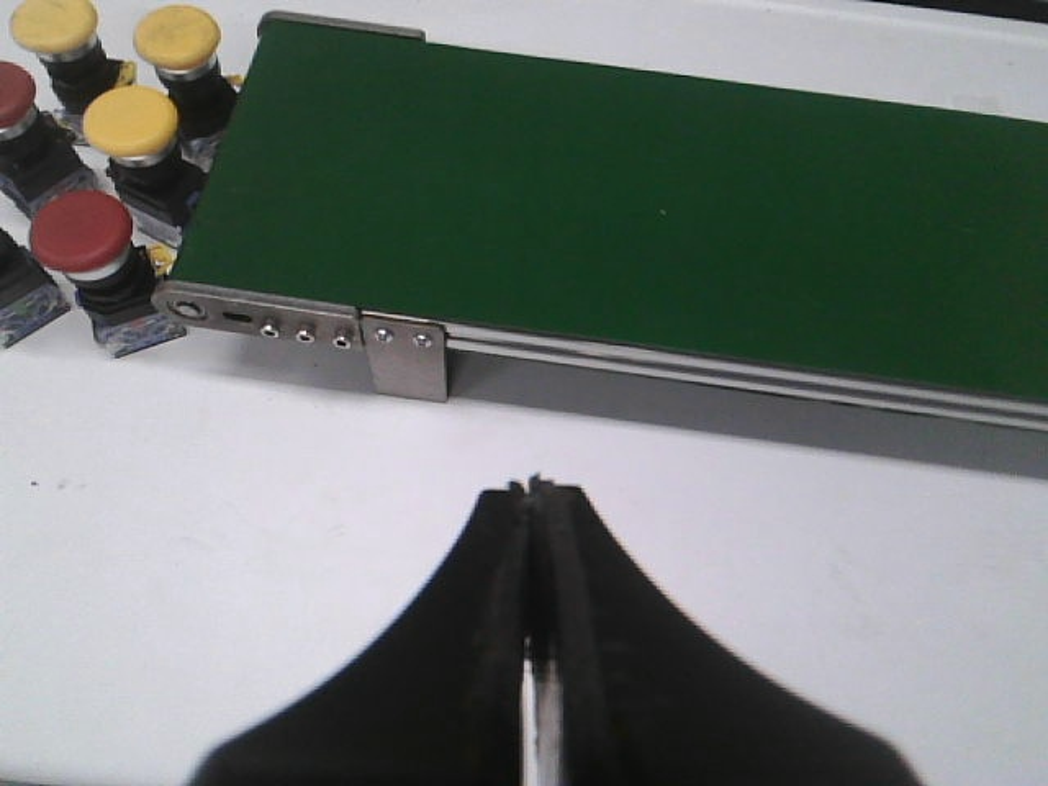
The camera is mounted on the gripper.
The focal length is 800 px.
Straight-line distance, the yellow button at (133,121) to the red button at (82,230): 5.7 cm.
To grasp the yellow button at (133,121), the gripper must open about 3.7 cm.
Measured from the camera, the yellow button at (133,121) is 34.1 cm away.
